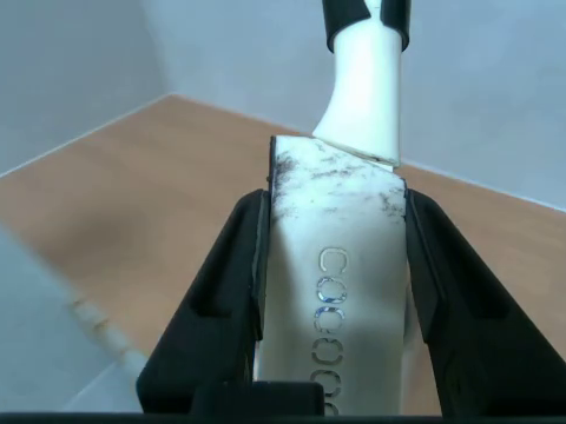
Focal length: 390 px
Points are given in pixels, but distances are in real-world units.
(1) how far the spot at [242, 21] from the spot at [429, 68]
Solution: 460 mm
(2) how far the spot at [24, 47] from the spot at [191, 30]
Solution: 381 mm
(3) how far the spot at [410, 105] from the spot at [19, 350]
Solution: 1208 mm
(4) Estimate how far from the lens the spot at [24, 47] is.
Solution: 874 mm
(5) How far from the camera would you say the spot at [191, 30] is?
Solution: 1026 mm
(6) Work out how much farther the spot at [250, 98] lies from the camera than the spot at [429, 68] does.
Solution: 360 mm
